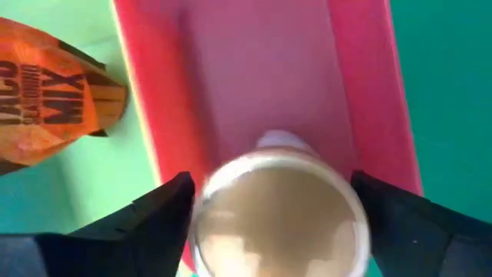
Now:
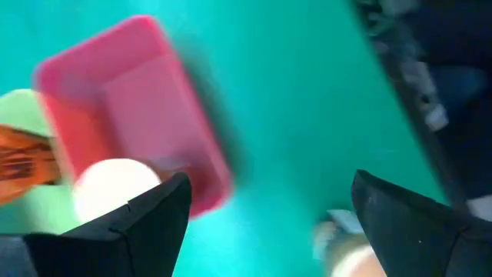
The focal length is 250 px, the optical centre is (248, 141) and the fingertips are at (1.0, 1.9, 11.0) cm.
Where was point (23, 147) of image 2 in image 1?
[69, 74]
